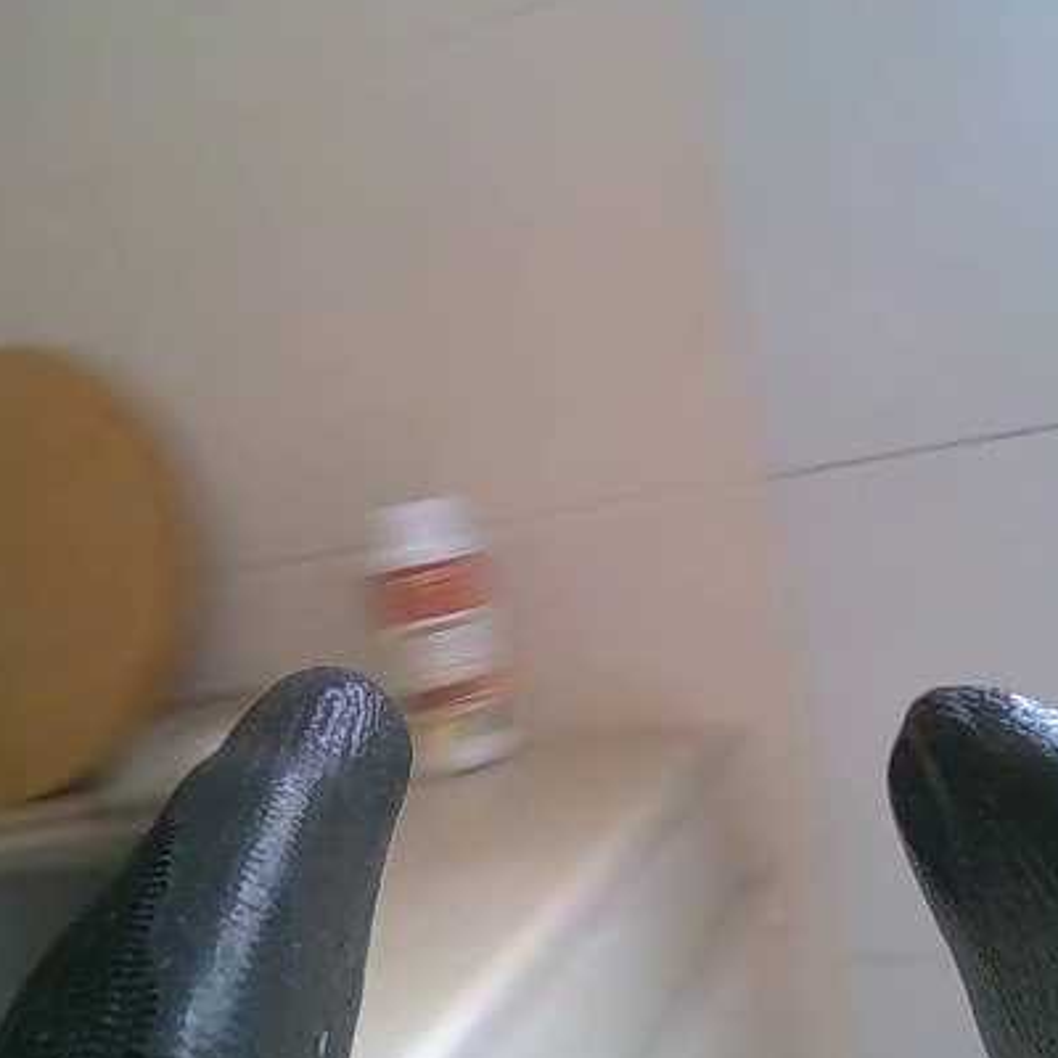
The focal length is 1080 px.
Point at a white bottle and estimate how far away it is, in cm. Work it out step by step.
Pixel: (432, 580)
Edges: (386, 645), (495, 625)
Span in pixels = √((495 − 386)² + (645 − 625)²) = 111 px
Physical span ≈ 6.2 cm
Distance = focal length × physical span ÷ span in pixels = 1080 × 6.2 ÷ 111 = 60.3 cm
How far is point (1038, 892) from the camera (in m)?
0.07
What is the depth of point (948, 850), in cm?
9.0
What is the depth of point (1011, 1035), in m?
0.08
